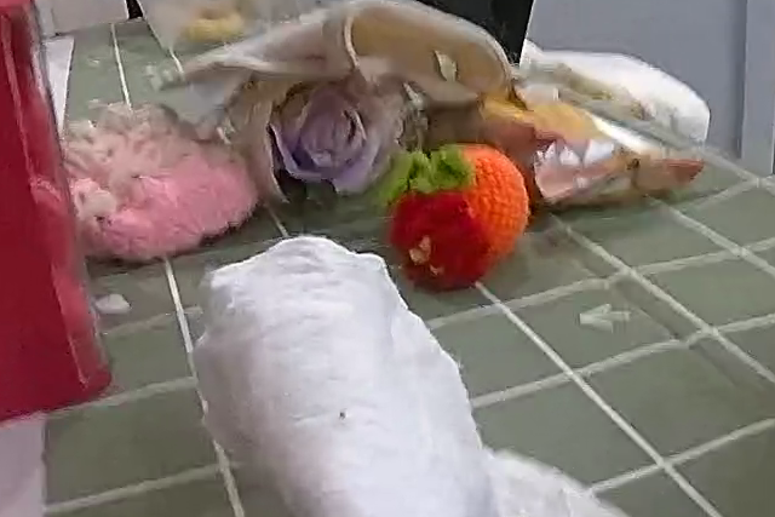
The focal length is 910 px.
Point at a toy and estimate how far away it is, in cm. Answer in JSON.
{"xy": [460, 205], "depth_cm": 29.5}
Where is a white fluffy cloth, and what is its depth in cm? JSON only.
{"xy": [332, 396], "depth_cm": 12.8}
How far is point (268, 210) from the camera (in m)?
0.38
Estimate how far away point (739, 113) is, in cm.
157.8
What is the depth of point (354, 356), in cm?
13.4
